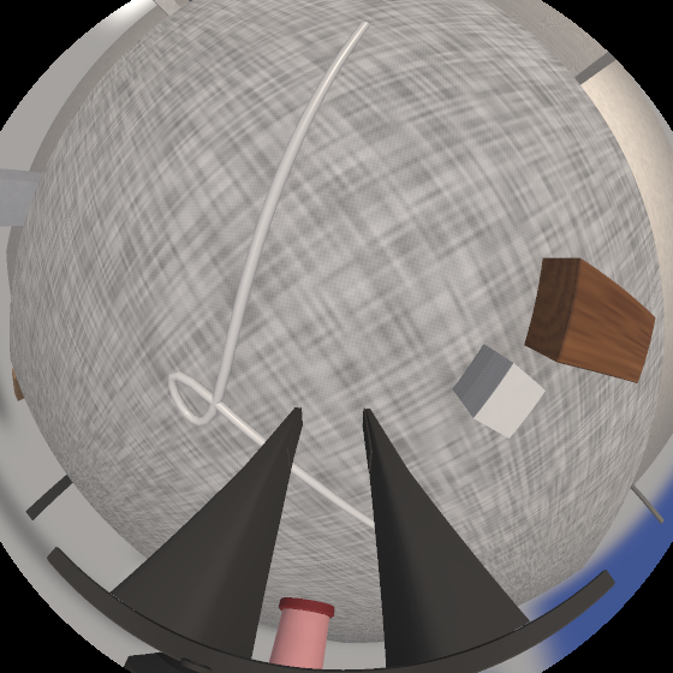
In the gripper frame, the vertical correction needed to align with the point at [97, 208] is 13 cm up.
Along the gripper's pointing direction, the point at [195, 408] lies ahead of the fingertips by 1 cm.
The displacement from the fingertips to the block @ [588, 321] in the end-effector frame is 11 cm to the right, 5 cm up and 3 cm back.
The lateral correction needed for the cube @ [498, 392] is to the right.
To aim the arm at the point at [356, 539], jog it 2 cm to the right and 13 cm down.
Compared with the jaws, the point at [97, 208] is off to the left.
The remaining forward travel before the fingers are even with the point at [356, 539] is 1 cm.
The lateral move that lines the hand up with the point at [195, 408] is 8 cm to the left.
